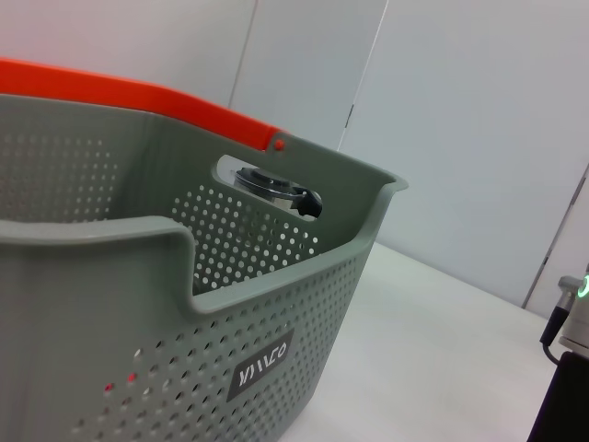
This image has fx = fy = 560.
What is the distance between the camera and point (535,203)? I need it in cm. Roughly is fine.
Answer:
Roughly 85 cm from the viewpoint.
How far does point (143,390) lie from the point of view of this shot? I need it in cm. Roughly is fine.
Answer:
Point (143,390) sits about 21 cm away.
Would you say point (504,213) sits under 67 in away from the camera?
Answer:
Yes.
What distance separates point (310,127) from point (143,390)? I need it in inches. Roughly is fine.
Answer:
That's roughly 27 in.
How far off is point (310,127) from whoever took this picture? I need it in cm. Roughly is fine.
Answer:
Maybe 87 cm.
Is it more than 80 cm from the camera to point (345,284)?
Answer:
No.
